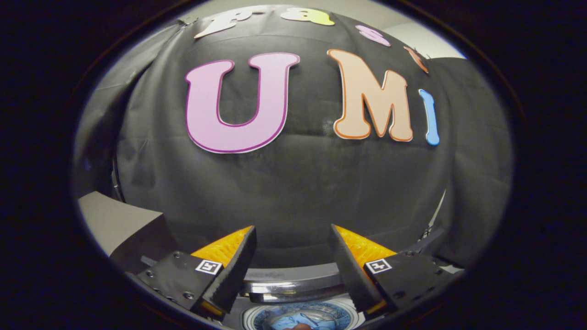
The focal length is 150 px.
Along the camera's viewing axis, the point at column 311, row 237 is 15.8 in out.
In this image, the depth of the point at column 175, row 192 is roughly 12.1 in.
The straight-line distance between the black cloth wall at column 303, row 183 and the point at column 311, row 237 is 7.8 in.
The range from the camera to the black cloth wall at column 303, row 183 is 13.9 in.
